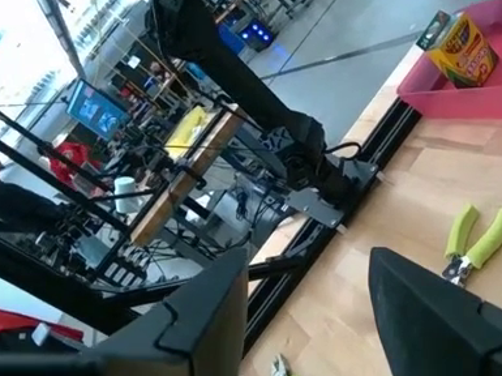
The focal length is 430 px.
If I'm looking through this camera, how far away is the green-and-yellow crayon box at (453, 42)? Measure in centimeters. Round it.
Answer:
In camera coordinates, the green-and-yellow crayon box at (453, 42) has a depth of 60 cm.
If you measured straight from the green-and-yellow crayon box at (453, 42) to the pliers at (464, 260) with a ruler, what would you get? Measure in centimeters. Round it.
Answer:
The vector from the green-and-yellow crayon box at (453, 42) to the pliers at (464, 260) has a length of 33 cm.
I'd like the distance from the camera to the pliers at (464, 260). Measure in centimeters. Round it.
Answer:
The range from the camera to the pliers at (464, 260) is 44 cm.
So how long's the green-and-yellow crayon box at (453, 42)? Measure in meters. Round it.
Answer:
Judging from the image, the green-and-yellow crayon box at (453, 42) is about 0.12 m long.
